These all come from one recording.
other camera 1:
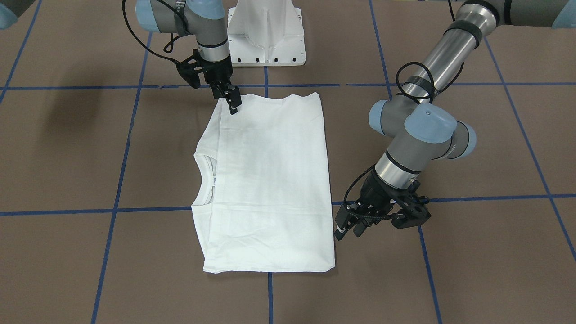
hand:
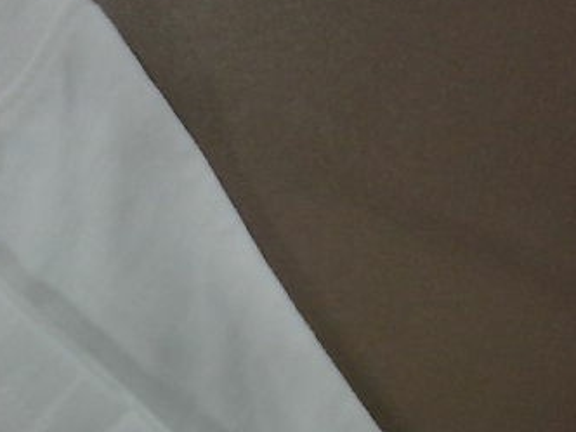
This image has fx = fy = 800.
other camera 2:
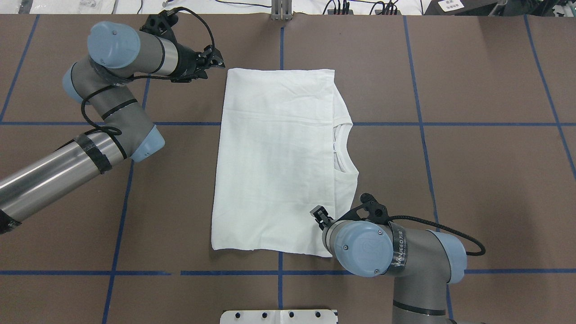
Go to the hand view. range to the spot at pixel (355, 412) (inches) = 6.4
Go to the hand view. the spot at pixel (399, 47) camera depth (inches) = 6.9
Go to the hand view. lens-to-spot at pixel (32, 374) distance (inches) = 6.8
